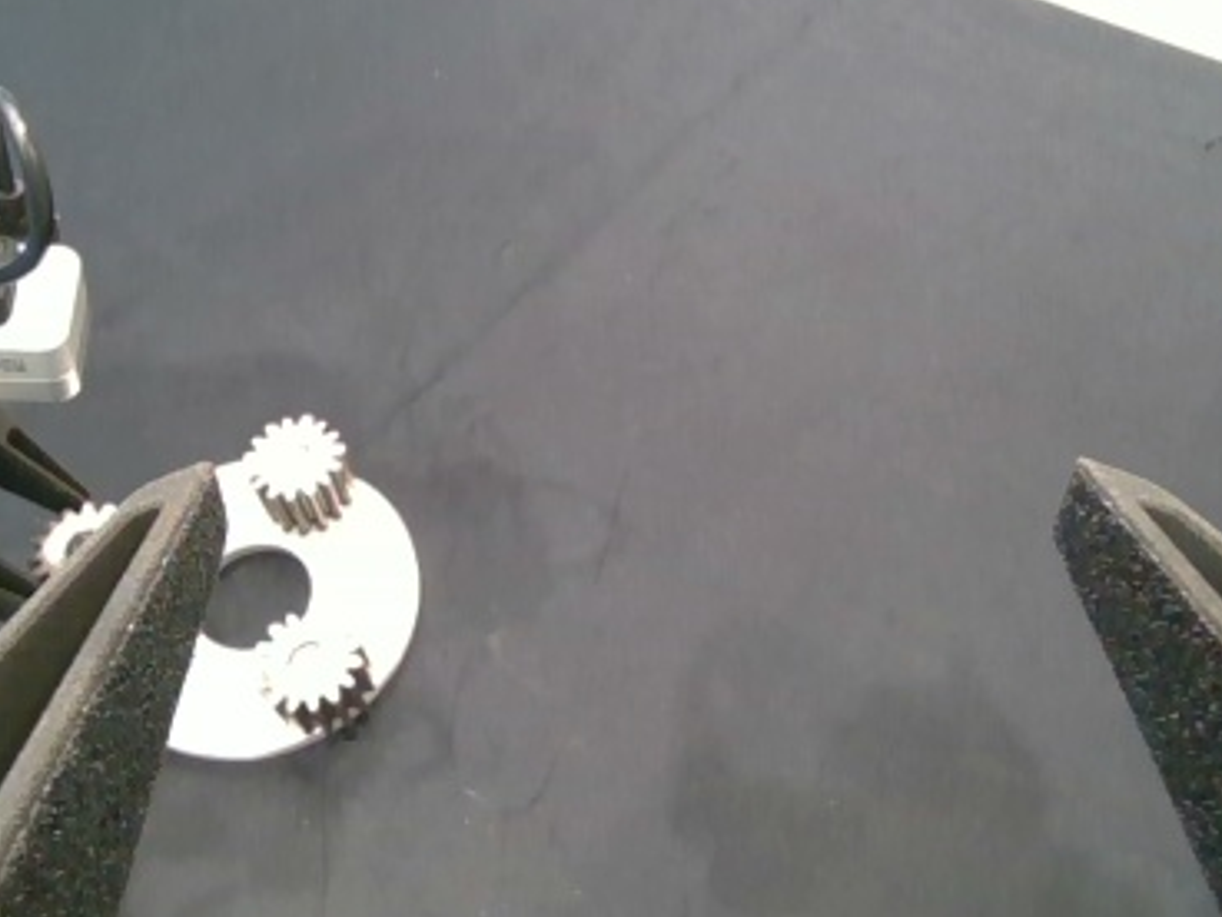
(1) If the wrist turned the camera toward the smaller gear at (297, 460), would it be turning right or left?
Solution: left
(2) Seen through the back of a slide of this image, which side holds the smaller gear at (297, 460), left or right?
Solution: right
